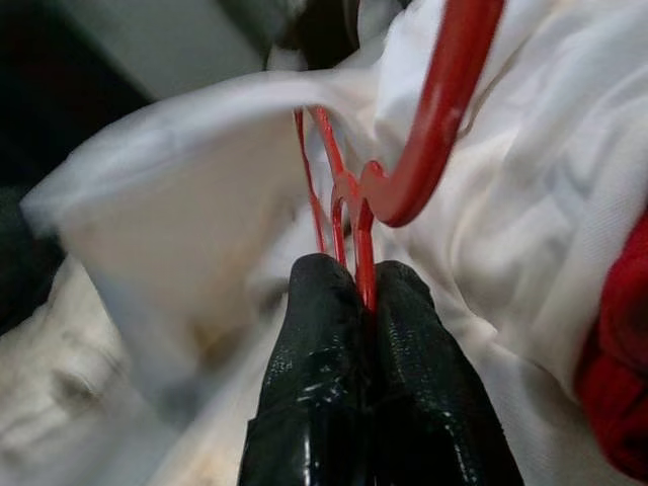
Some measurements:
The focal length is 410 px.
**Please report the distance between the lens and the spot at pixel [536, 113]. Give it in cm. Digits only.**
14.3

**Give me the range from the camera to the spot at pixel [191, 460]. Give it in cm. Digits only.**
21.3

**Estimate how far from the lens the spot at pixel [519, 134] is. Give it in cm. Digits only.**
14.5

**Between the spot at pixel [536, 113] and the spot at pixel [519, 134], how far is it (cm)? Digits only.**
0.9

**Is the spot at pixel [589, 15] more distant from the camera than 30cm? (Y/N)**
N

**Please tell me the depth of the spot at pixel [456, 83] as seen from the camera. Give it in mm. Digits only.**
55

